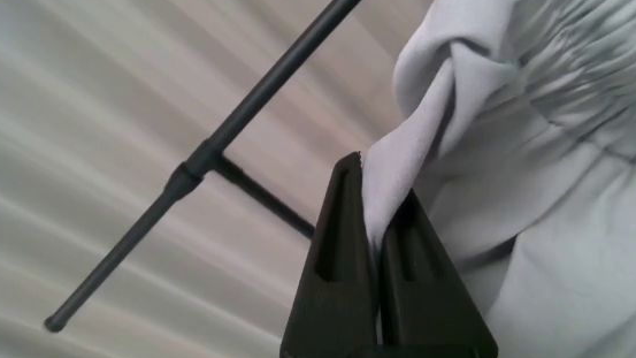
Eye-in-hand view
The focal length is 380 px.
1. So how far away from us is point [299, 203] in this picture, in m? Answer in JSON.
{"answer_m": 1.286}
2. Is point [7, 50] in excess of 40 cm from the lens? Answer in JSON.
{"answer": true}
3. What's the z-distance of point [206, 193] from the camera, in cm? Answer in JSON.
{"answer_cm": 119.7}
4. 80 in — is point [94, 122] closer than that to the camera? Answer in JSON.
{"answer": true}
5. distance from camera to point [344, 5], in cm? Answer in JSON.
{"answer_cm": 48.1}
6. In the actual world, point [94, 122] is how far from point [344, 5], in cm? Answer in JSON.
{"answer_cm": 86.1}
